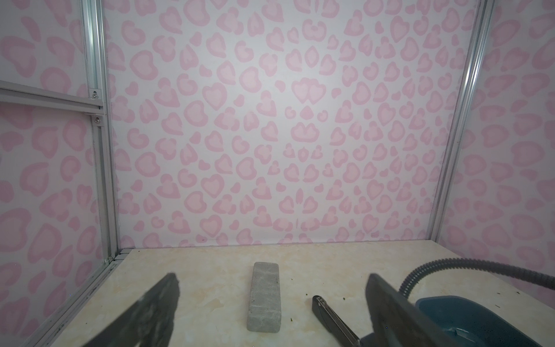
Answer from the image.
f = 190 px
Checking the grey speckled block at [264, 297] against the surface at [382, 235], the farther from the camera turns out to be the surface at [382, 235].
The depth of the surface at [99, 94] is 20.1 inches.
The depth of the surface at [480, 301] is 19.6 inches.
